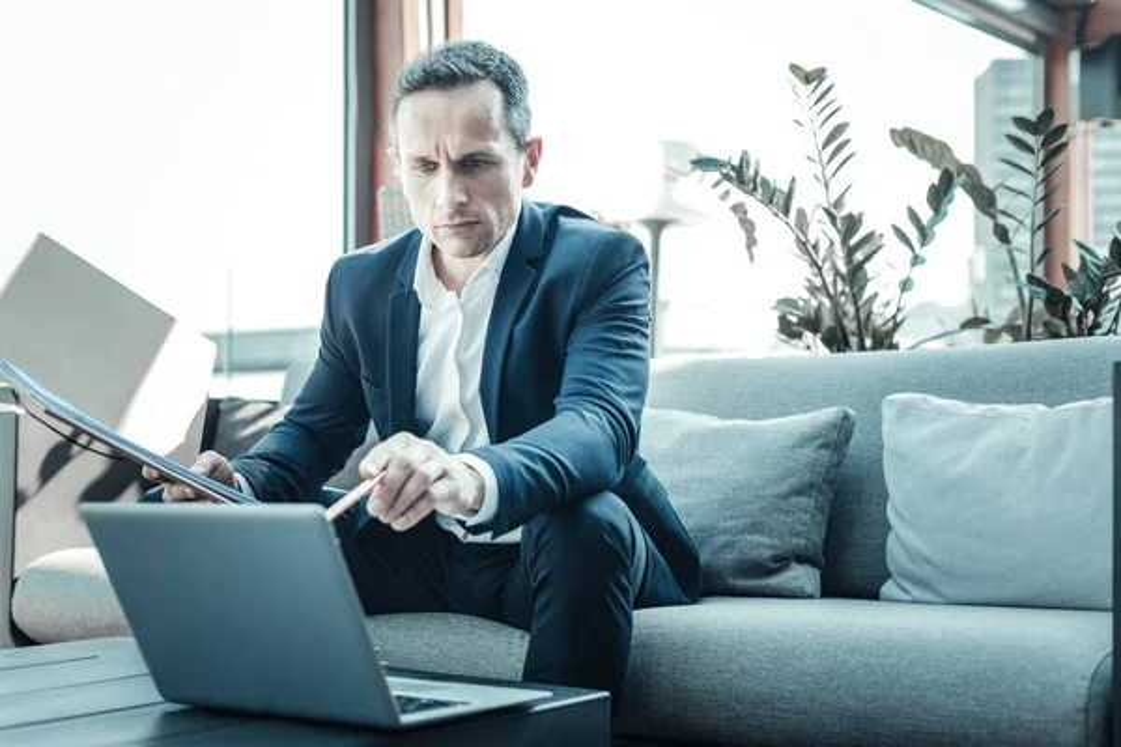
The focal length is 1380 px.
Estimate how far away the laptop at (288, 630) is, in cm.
98.1
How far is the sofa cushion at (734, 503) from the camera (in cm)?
214.8
